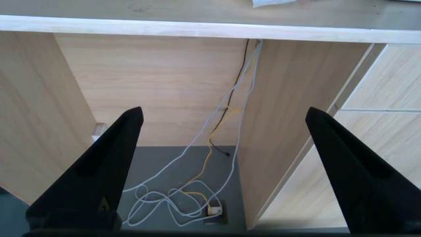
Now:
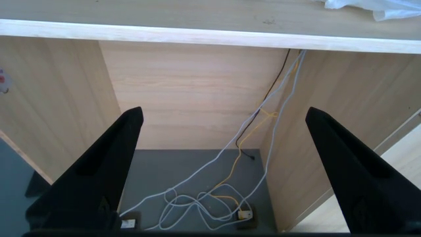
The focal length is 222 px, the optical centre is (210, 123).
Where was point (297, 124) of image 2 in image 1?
[259, 118]
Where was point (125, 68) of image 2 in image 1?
[86, 65]
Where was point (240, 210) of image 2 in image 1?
[209, 206]
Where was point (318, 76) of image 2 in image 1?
[271, 69]
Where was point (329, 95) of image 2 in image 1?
[278, 88]
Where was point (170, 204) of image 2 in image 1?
[140, 200]
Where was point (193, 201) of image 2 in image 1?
[163, 197]
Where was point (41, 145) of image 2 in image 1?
out of view
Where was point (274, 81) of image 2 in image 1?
[238, 76]
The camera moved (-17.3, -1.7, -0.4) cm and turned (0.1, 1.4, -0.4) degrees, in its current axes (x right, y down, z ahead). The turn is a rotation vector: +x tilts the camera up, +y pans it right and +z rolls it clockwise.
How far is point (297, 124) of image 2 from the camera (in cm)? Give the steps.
In image 1: (259, 118)
Lens distortion: small
Without the rotation = (259, 118) rotated by (-0.1, -1.4, 0.4) degrees = (253, 119)
Shift in x = 253 − 297 = -44 px
Pixels from centre = 253 − 210 = 43 px
Depth = (focal length × move right − pixels from centre × move ahead) ÷ shift = (222 × (-17.3) − 43 × (-0.4)) ÷ (-44) = (-3840.6 − (-17.2)) ÷ (-44) = -3823.4 ÷ (-44) = 86.9 cm
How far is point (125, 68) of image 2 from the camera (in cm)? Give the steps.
In image 1: (86, 65)
Lens distortion: small
Without the rotation = (86, 65) rotated by (-0.1, -1.4, 0.4) degrees = (79, 64)
Shift in x = 79 − 125 = -46 px
Pixels from centre = 79 − 210 = -131 px
Depth = (focal length × move right − pixels from centre × move ahead) ÷ shift = (222 × (-17.3) − (-131) × (-0.4)) ÷ (-46) = (-3840.6 − 52.4) ÷ (-46) = -3893 ÷ (-46) = 84.6 cm
